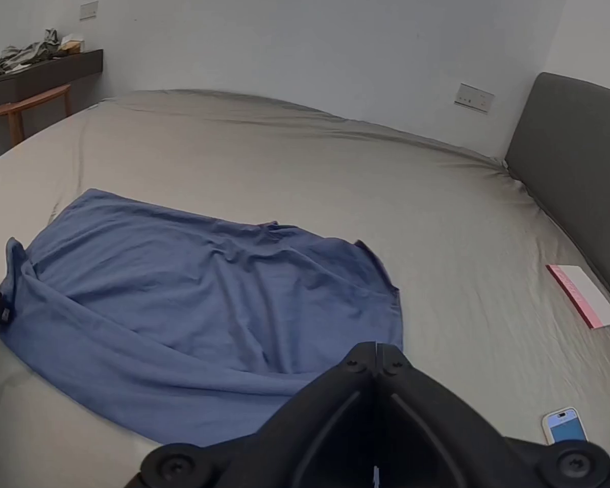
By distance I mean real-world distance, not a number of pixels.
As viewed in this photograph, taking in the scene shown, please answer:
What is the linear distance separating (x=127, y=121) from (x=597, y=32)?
5.888 ft

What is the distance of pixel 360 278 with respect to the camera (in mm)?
428

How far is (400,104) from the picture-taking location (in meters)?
1.136

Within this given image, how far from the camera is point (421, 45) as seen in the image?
958 millimetres

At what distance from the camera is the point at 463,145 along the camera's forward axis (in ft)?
3.851

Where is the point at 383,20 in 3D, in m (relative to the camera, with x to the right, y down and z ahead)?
(0.273, -0.922, 0.929)

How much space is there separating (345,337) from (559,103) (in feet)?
3.784

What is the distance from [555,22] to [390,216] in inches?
50.50

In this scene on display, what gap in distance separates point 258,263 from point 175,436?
0.887 feet

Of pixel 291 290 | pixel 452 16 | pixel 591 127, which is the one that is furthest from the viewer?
pixel 452 16

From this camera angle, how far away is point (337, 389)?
0.081 m

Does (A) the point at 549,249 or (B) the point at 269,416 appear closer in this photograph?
(B) the point at 269,416

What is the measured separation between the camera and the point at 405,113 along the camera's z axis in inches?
45.44

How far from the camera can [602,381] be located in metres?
0.279

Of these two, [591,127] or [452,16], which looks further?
[452,16]

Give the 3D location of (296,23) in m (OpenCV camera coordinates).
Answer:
(-0.090, -0.927, 1.011)

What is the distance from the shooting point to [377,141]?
40.01 inches

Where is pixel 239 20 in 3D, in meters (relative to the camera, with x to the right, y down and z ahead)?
(-0.352, -0.971, 1.038)

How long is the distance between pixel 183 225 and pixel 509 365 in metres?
0.587

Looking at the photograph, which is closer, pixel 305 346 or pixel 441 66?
pixel 305 346

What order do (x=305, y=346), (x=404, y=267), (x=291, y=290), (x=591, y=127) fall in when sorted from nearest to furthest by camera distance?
(x=305, y=346), (x=291, y=290), (x=404, y=267), (x=591, y=127)

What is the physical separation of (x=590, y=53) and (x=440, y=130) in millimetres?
772

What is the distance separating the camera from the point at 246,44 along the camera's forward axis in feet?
3.617
